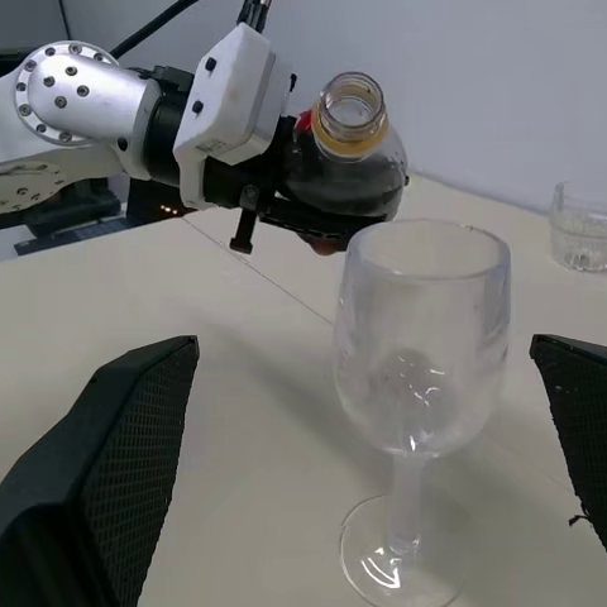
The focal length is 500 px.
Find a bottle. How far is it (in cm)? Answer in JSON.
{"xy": [348, 165], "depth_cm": 23.1}
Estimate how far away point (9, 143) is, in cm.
24.9
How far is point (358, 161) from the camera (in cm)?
23.0
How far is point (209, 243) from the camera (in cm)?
65.9
